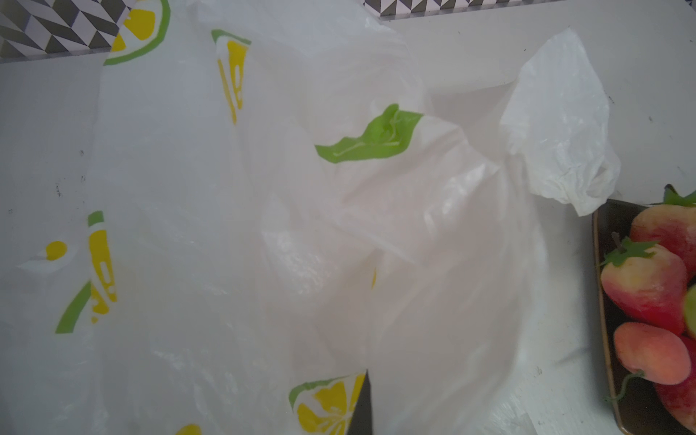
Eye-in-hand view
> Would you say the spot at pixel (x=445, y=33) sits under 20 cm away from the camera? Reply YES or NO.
NO
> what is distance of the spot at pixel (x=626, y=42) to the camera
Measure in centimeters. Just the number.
38.8
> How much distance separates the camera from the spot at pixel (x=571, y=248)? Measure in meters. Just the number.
0.259
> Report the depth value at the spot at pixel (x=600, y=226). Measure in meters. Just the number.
0.254
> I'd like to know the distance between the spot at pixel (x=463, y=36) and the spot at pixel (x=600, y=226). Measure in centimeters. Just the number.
31.6
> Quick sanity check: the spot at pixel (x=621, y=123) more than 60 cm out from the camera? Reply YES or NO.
NO
